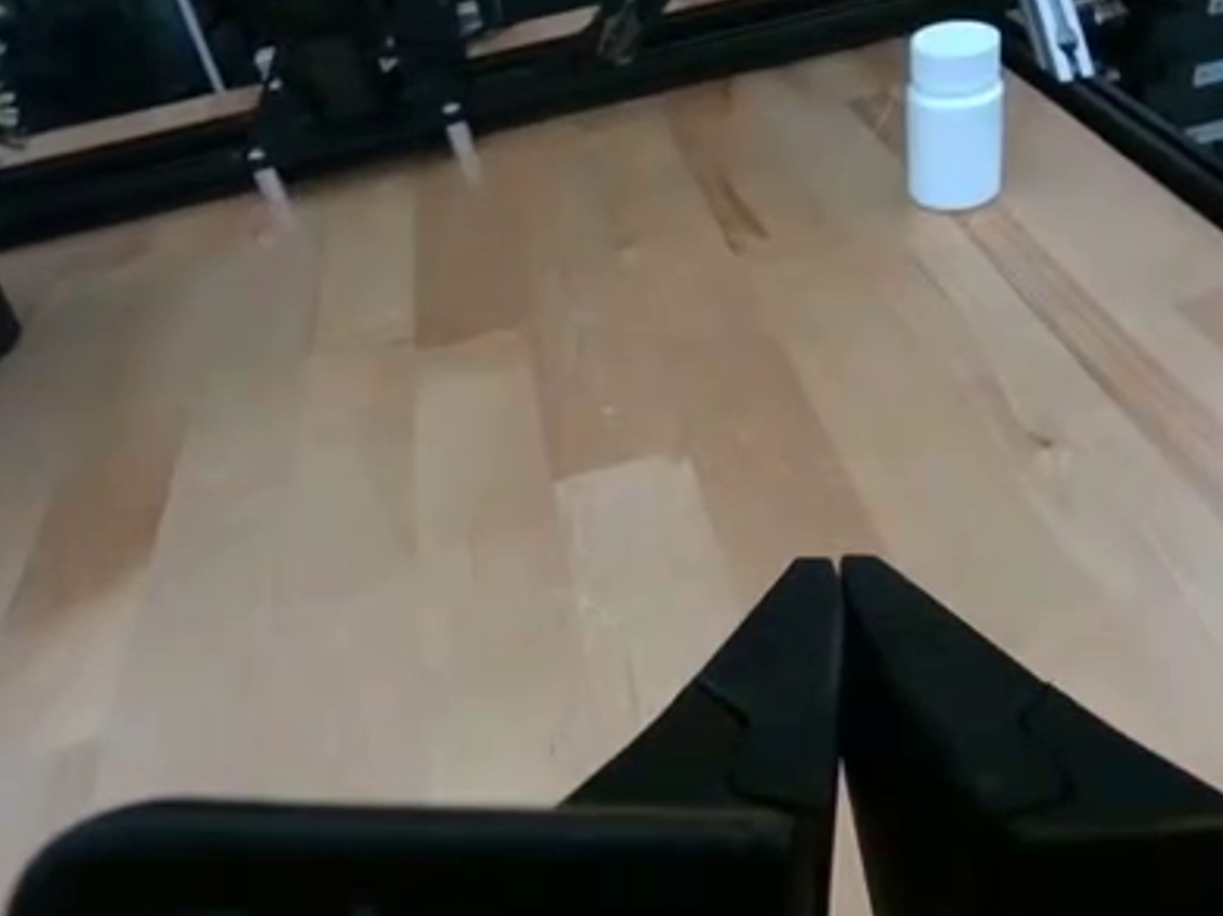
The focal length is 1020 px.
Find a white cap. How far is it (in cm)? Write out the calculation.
Location: (955, 48)
Edges: (911, 57), (999, 57)
Size in the image = 999 - 911 = 88 px
Actual size: about 3.5 cm
Distance from the camera = focal length * actual size / size in the image = 1020 * 3.5 / 88 = 40.6 cm
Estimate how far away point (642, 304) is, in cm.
42.6
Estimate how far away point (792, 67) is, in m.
0.595
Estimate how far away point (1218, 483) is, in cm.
30.9
